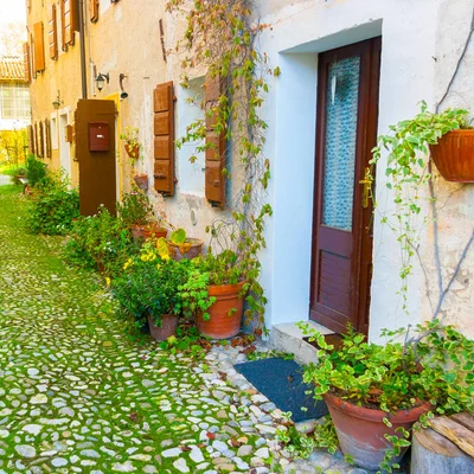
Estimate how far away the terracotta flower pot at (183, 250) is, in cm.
528.9
